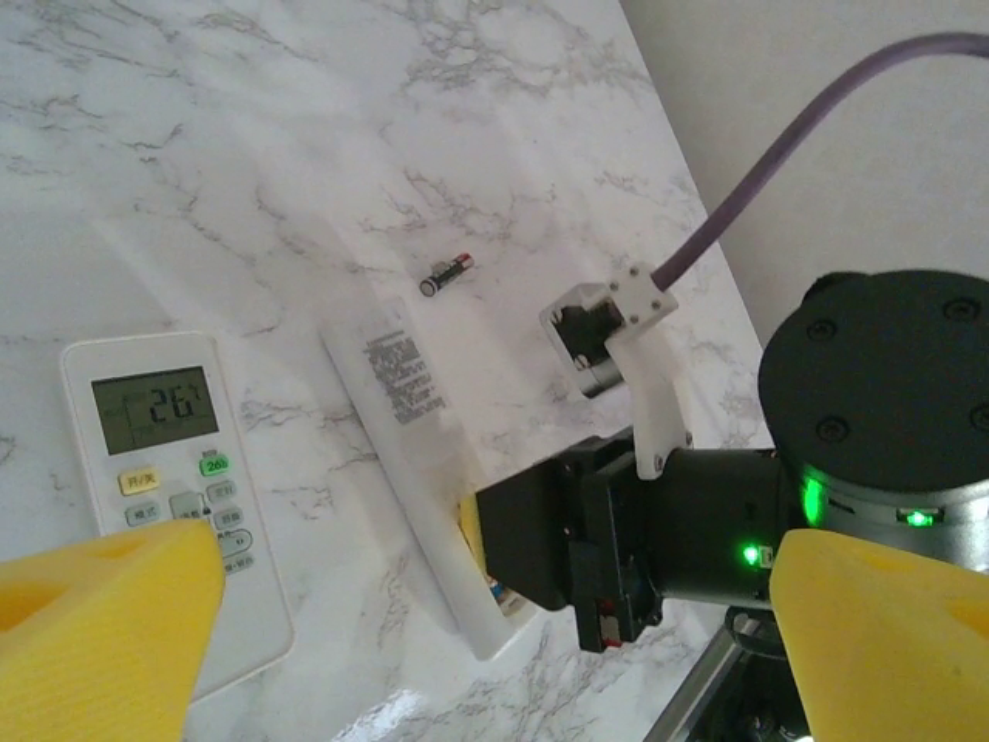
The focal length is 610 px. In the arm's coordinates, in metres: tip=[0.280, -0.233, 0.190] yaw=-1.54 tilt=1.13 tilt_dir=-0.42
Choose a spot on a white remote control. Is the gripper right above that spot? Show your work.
White remote control: at (149, 402)
Going straight down, the gripper lands at: (164, 600)
Error right in the picture ≈ -0.025 m
Error up in the picture ≈ 0.065 m
Picture right, in the arm's axes = (cos(yaw), sin(yaw)) = (cos(-1.54), sin(-1.54)) = (0.031, -1.000)
Picture up, in the arm's axes = (-sin(yaw), cos(yaw)) = (1.000, 0.031)
Move = error right × picture right + error up × picture up = -0.025 × (0.031, -1.000) + 0.065 × (1.000, 0.031) = (0.064, 0.027) m
New position = tip + move = (0.280, -0.233) + (0.064, 0.027) = (0.344, -0.206) m
Length of the move = √(0.064² + 0.027²) = 0.069 m
Lined up (within 0.02 m)? 0.069 ≥ 0.02, so no
